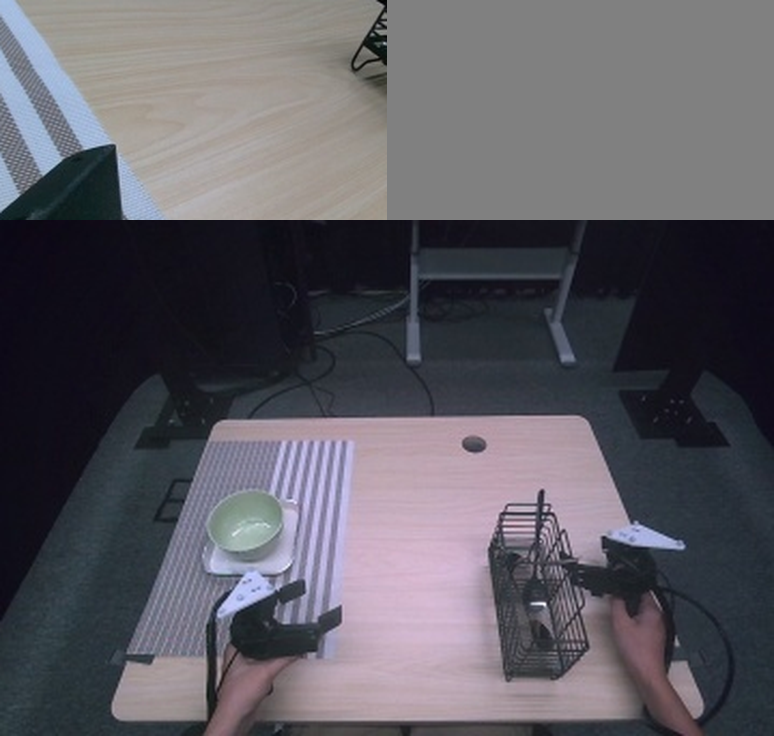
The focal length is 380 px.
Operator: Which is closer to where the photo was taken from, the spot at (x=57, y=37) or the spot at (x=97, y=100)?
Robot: spot at (x=97, y=100)
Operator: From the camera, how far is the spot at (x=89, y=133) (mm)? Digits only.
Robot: 205
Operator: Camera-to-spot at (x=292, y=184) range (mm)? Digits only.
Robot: 210
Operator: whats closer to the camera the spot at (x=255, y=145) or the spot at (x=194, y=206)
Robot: spot at (x=194, y=206)
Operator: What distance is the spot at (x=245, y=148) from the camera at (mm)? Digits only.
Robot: 225
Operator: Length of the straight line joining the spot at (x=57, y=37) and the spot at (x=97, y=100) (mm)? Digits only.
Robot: 69
